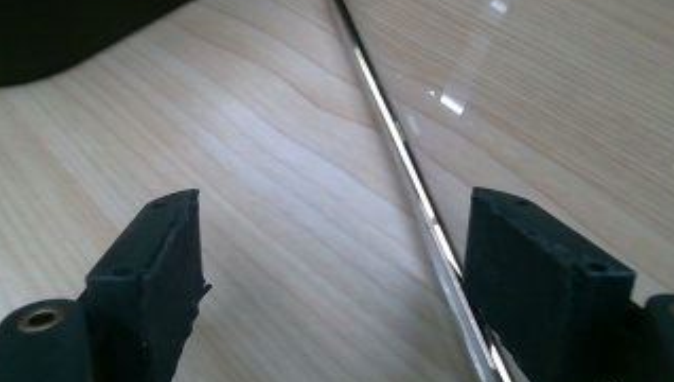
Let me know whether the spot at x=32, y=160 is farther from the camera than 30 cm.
no
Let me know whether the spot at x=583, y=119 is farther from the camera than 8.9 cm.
yes
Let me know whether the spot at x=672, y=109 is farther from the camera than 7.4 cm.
yes
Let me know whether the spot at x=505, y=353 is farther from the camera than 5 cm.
yes
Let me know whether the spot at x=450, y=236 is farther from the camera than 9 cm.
yes
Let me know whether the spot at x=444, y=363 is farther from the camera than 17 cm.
no
